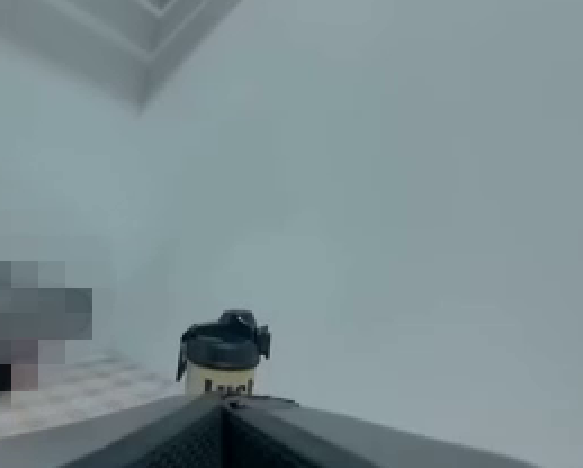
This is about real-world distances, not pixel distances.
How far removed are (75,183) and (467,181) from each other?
2.565ft

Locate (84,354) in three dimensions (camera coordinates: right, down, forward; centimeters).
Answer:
(-48.1, 29.4, 68.3)

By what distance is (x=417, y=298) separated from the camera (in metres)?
0.500

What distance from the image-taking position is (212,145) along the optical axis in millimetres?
700

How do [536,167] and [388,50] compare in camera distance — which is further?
[388,50]

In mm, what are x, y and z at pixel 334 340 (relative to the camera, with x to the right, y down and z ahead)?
(71, 171, 541)

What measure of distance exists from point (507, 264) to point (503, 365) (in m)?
0.139

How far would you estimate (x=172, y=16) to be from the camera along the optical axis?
0.830m

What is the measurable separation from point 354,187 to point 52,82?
70.0 cm

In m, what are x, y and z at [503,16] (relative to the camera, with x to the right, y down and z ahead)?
(0.368, -0.354, 0.484)

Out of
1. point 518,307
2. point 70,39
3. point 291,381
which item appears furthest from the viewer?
point 70,39

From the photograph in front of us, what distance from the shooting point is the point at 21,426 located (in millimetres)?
341

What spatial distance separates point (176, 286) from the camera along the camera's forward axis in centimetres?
69.0

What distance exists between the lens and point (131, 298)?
2.447ft

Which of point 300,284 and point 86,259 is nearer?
point 300,284

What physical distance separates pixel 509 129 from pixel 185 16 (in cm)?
82.2

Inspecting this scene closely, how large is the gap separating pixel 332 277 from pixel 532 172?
341 millimetres

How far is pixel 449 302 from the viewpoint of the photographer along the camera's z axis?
48.1 centimetres

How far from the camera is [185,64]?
2.542ft

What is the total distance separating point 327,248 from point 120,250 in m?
0.533

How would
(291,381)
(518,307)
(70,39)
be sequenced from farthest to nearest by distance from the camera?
(70,39) > (291,381) > (518,307)

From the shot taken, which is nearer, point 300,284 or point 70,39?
point 300,284

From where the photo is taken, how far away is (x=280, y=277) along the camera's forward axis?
0.595 m
